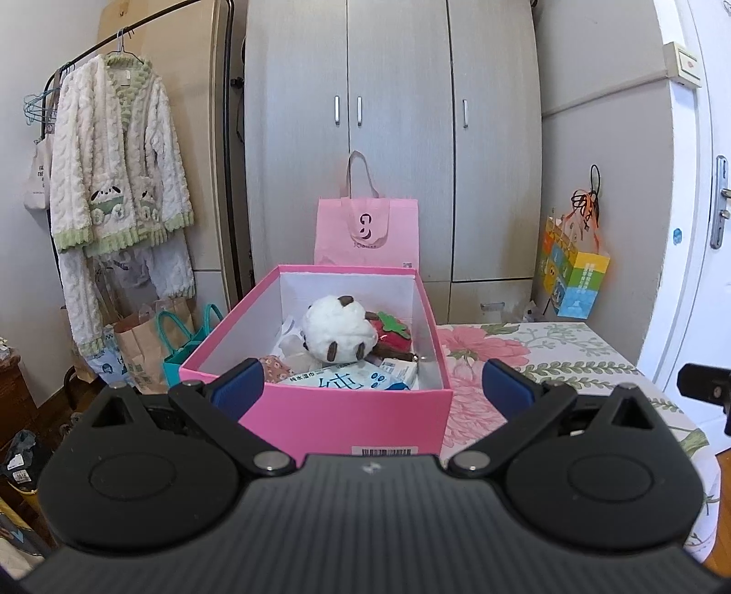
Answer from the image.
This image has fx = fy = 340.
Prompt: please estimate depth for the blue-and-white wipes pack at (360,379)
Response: 33.8 cm

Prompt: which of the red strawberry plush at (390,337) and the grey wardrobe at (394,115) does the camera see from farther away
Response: the grey wardrobe

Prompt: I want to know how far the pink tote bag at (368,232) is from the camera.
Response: 102.1 cm

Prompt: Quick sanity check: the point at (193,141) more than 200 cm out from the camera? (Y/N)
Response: N

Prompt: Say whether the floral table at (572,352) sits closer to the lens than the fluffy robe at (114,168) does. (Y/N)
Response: Y

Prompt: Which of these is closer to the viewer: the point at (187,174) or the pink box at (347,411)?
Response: the pink box at (347,411)

